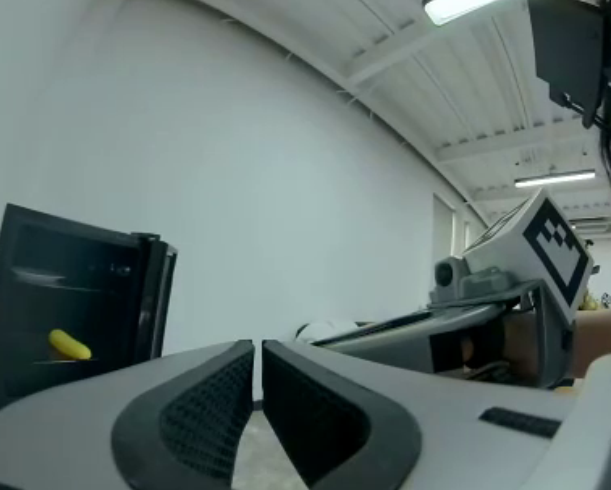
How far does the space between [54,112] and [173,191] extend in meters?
0.79

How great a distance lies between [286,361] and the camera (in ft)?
0.31

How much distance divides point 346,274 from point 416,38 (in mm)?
1933

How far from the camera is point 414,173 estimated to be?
2.89 meters

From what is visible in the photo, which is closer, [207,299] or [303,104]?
[207,299]

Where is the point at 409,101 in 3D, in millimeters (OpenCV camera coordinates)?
(1154, -1477, 2289)

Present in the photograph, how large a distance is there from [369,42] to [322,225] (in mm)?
1597

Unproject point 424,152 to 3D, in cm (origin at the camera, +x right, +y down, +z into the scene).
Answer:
(152.5, -111.7, 287.3)

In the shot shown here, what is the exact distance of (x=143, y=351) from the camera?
1.826ft

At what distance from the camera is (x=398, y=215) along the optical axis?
2.62 metres

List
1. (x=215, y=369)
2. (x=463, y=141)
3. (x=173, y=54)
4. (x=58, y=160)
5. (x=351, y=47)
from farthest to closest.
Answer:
(x=463, y=141) > (x=351, y=47) > (x=173, y=54) > (x=58, y=160) > (x=215, y=369)

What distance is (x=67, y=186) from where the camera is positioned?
32.04 inches

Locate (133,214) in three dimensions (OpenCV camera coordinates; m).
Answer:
(-0.884, -0.146, 1.056)

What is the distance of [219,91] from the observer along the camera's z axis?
4.355 feet

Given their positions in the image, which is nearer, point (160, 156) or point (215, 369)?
point (215, 369)

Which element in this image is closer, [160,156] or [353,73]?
[160,156]

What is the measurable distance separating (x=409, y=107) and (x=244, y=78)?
1869mm

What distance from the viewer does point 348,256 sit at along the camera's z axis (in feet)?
6.88

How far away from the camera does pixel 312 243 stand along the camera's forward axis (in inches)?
72.62

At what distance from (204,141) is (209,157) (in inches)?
4.15

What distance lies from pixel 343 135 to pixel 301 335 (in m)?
1.70

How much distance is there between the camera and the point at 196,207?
1278mm

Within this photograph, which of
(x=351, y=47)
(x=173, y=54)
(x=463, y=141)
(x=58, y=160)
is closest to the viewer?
(x=58, y=160)
